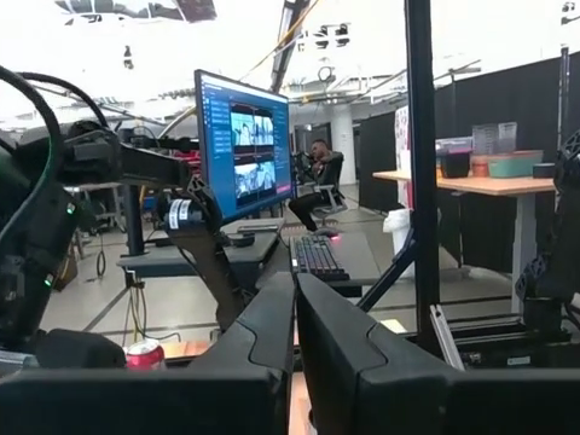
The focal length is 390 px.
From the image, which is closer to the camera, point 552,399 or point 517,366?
point 552,399

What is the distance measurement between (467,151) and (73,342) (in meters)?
2.785

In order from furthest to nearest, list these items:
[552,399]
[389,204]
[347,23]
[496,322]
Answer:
[389,204], [347,23], [496,322], [552,399]

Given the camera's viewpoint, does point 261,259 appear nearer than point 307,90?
Yes

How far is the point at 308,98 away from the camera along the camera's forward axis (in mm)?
4907

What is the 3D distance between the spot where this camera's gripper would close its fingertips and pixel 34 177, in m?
0.260

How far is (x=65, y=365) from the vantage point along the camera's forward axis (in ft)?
0.728

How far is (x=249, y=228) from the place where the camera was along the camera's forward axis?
4.802ft

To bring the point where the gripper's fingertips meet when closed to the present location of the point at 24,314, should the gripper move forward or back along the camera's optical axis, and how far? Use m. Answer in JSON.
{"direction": "forward", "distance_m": 0.142}

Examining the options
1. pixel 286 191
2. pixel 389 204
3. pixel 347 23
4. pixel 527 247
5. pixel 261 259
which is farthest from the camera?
pixel 389 204

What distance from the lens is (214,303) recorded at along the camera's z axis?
3373mm

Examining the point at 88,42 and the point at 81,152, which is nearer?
the point at 81,152

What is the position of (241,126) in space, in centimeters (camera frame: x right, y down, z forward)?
(-15.4, -28.2, 120.7)

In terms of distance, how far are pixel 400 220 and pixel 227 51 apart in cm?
269.6

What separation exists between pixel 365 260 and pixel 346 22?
420.0cm

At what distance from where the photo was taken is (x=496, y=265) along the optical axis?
325.1 centimetres

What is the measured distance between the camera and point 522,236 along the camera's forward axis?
2.348 metres

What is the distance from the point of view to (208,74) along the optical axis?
3.374 ft

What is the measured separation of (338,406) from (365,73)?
518.4 centimetres

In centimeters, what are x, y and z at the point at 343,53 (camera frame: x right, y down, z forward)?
(63.4, -196.4, 476.1)

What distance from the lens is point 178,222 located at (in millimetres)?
550

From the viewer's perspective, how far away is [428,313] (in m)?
0.771

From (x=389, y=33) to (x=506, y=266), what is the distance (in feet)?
9.928

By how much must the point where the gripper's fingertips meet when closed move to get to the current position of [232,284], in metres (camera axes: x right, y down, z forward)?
(-0.102, 0.096, 0.564)

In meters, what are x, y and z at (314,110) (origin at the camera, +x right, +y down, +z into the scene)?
(0.302, -1.356, 5.017)

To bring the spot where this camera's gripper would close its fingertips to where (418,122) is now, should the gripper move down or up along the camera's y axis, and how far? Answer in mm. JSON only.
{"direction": "up", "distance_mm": 187}

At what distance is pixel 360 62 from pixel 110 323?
13.037ft
